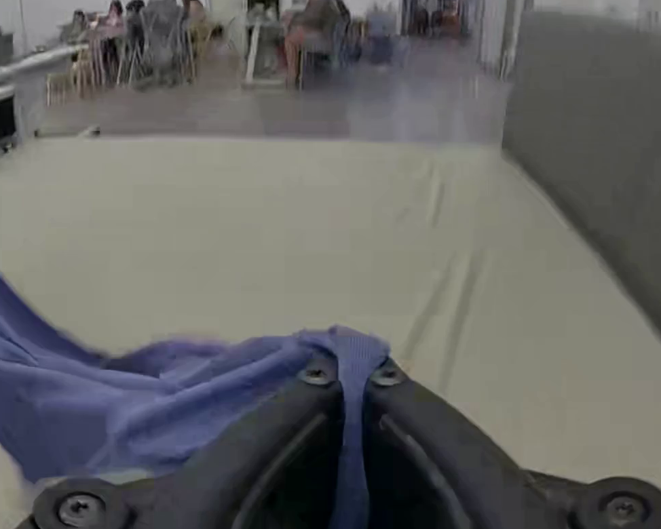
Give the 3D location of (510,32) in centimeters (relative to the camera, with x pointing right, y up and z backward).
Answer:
(295.8, 366.5, -498.2)

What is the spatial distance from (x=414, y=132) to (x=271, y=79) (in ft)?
7.08

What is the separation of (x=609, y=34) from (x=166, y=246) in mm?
1059

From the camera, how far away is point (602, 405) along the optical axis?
1.543ft

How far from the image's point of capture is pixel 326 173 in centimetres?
110.8

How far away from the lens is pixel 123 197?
3.155ft

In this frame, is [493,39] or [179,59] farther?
[493,39]

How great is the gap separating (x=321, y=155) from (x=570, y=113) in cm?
76.9

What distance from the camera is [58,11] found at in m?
5.15

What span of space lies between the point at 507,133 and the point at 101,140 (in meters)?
1.54

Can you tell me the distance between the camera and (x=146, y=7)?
335.8 centimetres

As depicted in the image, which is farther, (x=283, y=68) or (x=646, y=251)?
(x=283, y=68)

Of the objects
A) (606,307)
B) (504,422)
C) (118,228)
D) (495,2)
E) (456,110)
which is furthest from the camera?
(495,2)

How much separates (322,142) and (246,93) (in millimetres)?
3243

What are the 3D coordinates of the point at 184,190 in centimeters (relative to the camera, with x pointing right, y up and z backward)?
(-40.6, 19.1, -100.3)

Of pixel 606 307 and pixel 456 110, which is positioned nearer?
pixel 606 307

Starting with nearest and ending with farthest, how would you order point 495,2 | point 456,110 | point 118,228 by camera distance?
point 118,228 → point 456,110 → point 495,2

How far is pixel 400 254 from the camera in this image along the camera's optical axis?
791mm

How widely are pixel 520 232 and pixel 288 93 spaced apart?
382.0 centimetres

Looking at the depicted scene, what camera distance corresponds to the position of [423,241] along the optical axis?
2.717 ft

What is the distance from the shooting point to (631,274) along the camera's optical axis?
60.3cm

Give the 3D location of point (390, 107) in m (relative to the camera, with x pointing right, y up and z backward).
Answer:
(0.625, 1.619, -3.727)

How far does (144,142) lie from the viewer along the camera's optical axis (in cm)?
130.9
